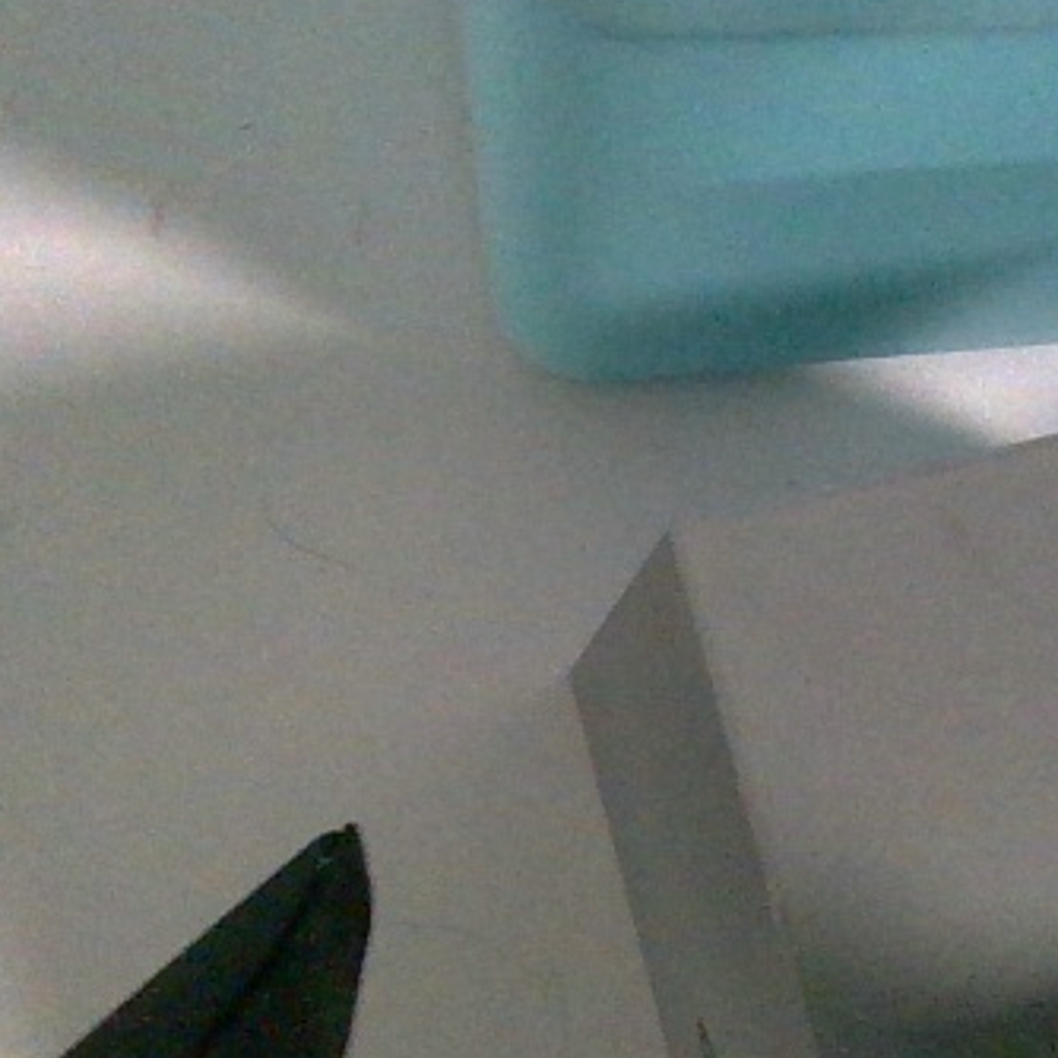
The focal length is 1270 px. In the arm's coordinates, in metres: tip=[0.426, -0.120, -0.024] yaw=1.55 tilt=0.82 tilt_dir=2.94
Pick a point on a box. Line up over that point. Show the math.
Box: pixel (986, 752)
Going straight down, the gripper lands at: (810, 845)
Error right in the image ≈ 0.006 m
Error up in the image ≈ 0.005 m
Image right, in the arm's axes = (cos(yaw), sin(yaw)) = (cos(1.55), sin(1.55)) = (0.021, 1.000)
Image up, in the arm's axes = (-sin(yaw), cos(yaw)) = (-1.000, 0.021)
Move = error right × image right + error up × image up = 0.006 × (0.021, 1.000) + 0.005 × (-1.000, 0.021) = (-0.005, 0.006) m
Goal = tip + move = (0.426, -0.120) + (-0.005, 0.006) = (0.421, -0.114) m
Distance to move = √((-0.005)² + 0.006²) = 0.008 m
Already lined up (within 0.02 m)? 0.008 < 0.02, so yes
